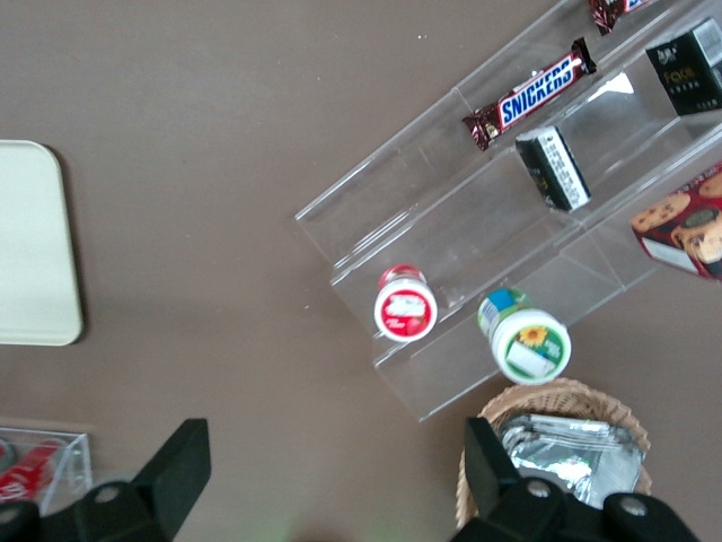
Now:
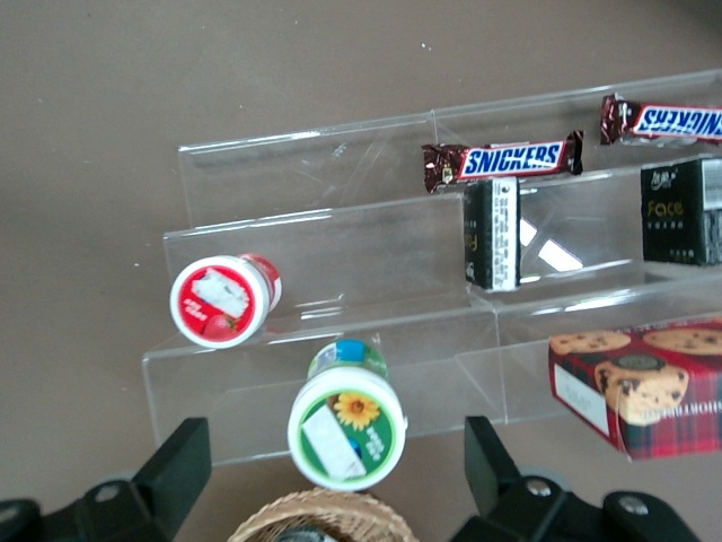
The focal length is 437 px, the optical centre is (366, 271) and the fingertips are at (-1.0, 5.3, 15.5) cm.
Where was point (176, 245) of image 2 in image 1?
[343, 286]
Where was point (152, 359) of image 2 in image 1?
[380, 363]
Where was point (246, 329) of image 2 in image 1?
[431, 318]
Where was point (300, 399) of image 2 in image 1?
[498, 345]
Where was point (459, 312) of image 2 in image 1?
[557, 235]
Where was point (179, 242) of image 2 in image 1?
[343, 283]
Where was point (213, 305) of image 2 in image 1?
[405, 315]
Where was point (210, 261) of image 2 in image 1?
[388, 291]
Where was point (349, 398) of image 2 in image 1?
[526, 331]
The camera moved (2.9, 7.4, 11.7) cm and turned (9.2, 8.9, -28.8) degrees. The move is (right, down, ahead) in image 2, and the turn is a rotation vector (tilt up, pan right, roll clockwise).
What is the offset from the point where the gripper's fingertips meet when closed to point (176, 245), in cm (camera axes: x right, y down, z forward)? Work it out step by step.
Same point in image 1: (343, 286)
Lens distortion: small
With the camera's turn undone = (343, 286) rotated by (-9.2, -8.9, 28.8) degrees = (253, 325)
Disparity in y = 325 - 245 = 80 px
Pixels from centre = 325 - 271 = 54 px
Depth = (focal length * move down - pixels from centre * move ahead) / disparity = (437 * 7.4 - 54 * 11.7) / 80 = (3233.8 - 631.8) / 80 = 2602 / 80 = 32.5 cm
Right of the camera = (x - centre x) * depth / focal length = (176 - 366) * 32.5 / 437 = -14.1 cm
Down from the camera = (y - centre y) * depth / focal length = (245 - 271) * 32.5 / 437 = -1.9 cm
Offset = (right, down, depth) - fingertips = (-14.1, -1.9, 32.5) - (-1.0, 5.3, 15.5) = (-13.1, -7.2, 17.0) cm
Is that point where the fingertips would close? no
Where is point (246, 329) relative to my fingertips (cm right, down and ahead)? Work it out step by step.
Same point in image 1: (431, 318)
Lens distortion: small
With the camera's turn undone = (431, 318) rotated by (-9.2, -8.9, 28.8) degrees = (317, 397)
Disparity in x = 317 - 246 = 71 px
Pixels from centre = 317 - 366 = -49 px
Depth = (focal length * move right - pixels from centre * move ahead) / disparity = (437 * 2.9 - (-49) * 11.7) / 71 = (1267.3 - (-573.3)) / 71 = 1840.6 / 71 = 25.9 cm
Right of the camera = (x - centre x) * depth / focal length = (246 - 366) * 25.9 / 437 = -7.1 cm
Down from the camera = (y - centre y) * depth / focal length = (329 - 271) * 25.9 / 437 = 3.4 cm
Offset = (right, down, depth) - fingertips = (-7.1, 3.4, 25.9) - (-1.0, 5.3, 15.5) = (-6.1, -1.9, 10.4) cm
Is that point where the fingertips would close? no
